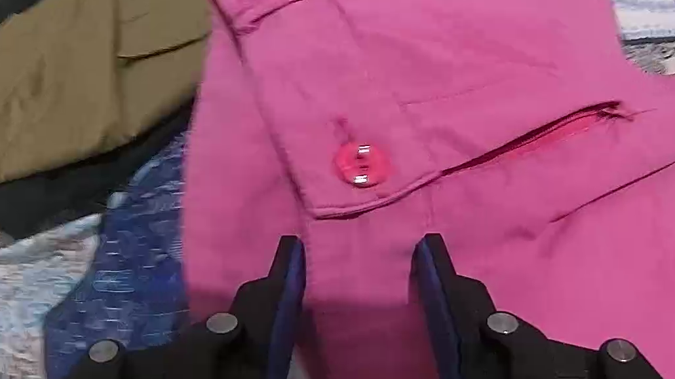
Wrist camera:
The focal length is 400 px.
versus the pink button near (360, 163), the black garment near (21, 208) in camera depth: farther
compared to the pink button, the black garment near (21, 208) is more to the left in this shot.
